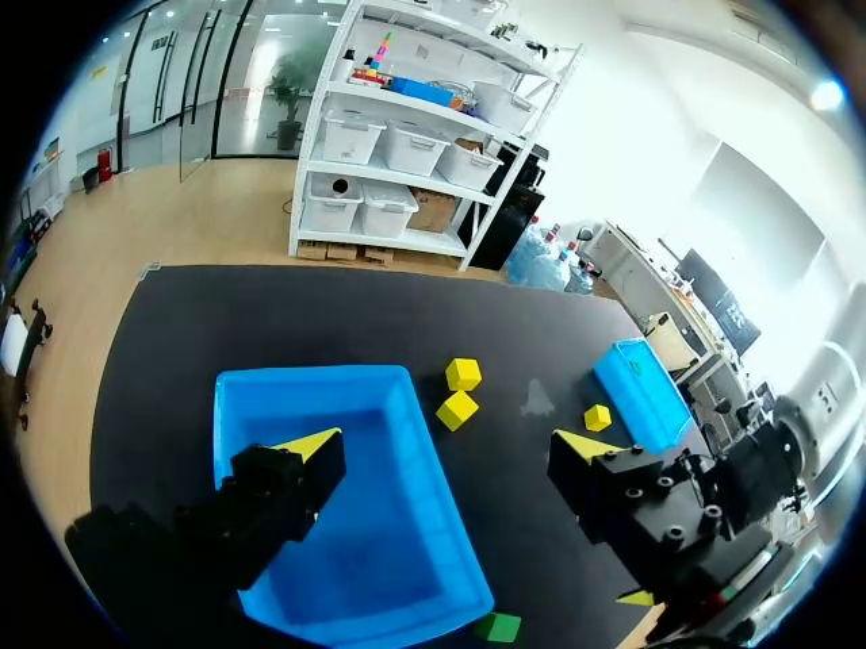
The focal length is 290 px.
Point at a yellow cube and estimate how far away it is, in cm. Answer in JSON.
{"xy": [458, 406], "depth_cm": 30.0}
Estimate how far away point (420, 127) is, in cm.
129.6
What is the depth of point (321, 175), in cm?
118.2
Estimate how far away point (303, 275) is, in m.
0.37
